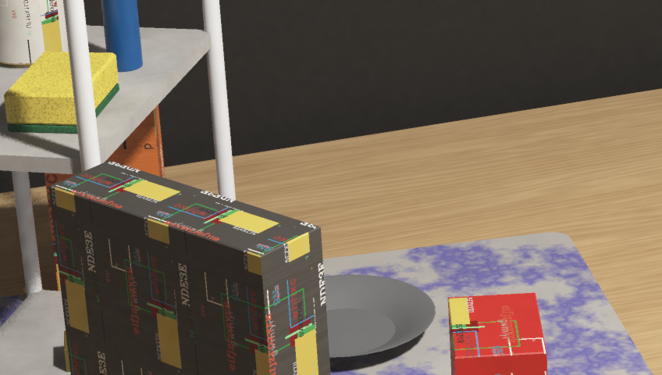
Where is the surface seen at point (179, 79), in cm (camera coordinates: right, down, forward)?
(-11.9, -8.5, 188.2)

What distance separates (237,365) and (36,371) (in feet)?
1.590

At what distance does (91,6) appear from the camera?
7.676ft

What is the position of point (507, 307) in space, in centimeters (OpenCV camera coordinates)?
(12.2, 8.3, 165.5)

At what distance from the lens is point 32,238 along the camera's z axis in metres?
2.075

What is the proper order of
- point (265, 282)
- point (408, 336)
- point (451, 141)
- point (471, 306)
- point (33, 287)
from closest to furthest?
point (265, 282) < point (471, 306) < point (408, 336) < point (33, 287) < point (451, 141)

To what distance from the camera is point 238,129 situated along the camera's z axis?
95.59 inches

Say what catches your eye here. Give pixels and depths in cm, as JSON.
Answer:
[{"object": "sponge", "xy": [54, 93], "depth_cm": 174.9}]

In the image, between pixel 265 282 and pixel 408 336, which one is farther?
pixel 408 336

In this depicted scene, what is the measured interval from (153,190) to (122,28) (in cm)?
32.6

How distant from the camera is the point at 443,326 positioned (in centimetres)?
201.0

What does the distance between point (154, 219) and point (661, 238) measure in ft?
2.470

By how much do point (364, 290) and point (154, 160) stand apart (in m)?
0.212

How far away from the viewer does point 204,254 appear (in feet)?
4.891

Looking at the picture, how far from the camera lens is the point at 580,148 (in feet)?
7.724

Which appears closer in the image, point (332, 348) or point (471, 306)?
point (471, 306)

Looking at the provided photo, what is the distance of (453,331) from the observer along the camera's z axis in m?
1.626

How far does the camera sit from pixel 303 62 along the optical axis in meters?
2.420
